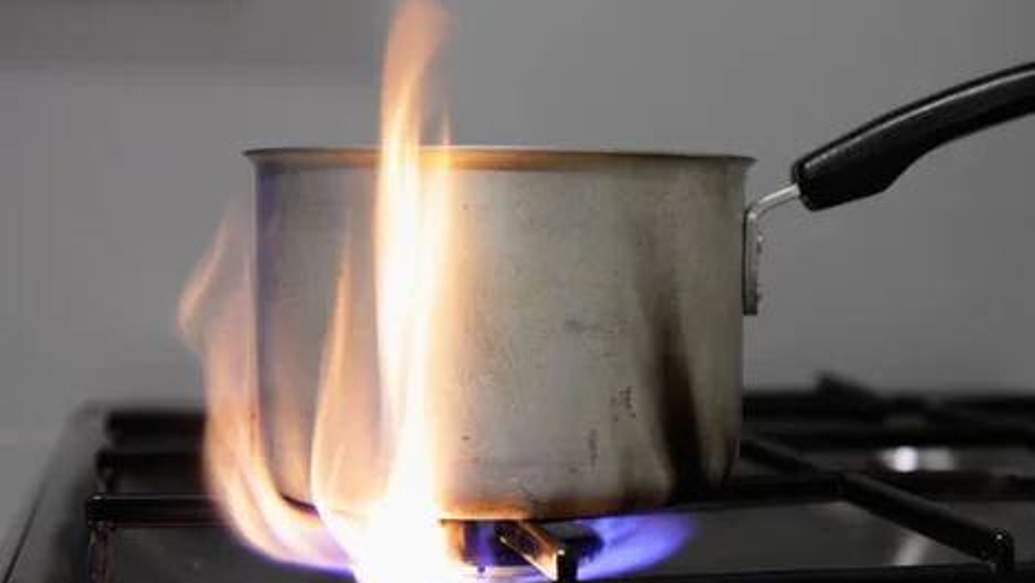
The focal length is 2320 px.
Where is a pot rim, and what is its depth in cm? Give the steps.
Position in the image: (479, 155)
Opposite edges: (246, 155), (753, 160)
Span in the image = √((753 − 246)² + (160 − 155)²) = 507 px
True span ≈ 15.4 cm
Distance = focal length × true span ÷ span in the image = 2320 × 15.4 ÷ 507 = 70.5 cm
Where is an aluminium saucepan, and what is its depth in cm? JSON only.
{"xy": [594, 294], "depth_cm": 71.5}
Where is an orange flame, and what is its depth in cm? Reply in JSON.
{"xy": [351, 385], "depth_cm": 71.3}
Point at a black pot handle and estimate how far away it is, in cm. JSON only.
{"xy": [961, 120], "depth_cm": 79.0}
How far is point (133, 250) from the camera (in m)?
1.034
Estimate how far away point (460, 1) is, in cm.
107.0
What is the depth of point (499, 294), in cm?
70.7
